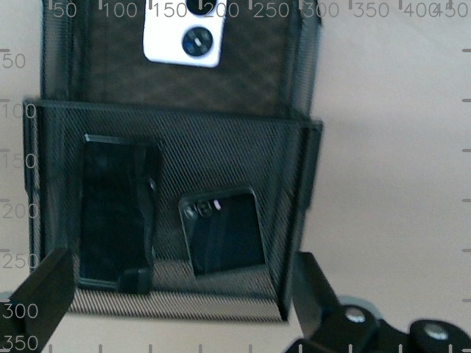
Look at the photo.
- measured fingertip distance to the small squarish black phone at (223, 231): 8 in.
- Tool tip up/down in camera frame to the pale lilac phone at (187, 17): Up.
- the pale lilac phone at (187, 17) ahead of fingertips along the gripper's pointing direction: 9 in.
